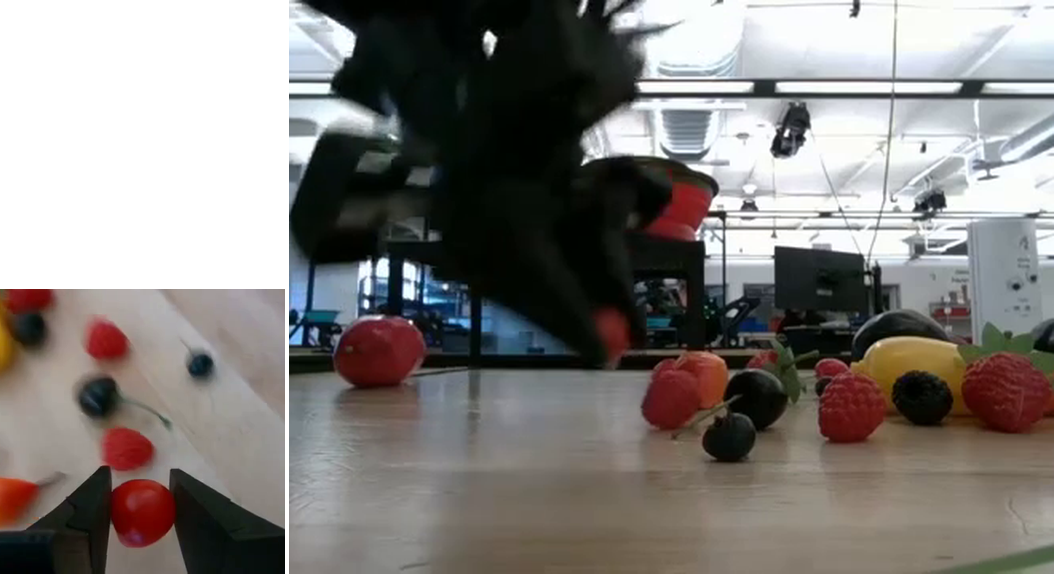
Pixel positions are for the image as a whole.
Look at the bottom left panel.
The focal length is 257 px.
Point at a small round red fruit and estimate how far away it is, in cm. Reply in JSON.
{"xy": [142, 513], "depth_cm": 8.5}
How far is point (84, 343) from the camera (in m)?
0.165
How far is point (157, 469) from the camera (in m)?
0.133
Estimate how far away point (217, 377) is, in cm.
14.1
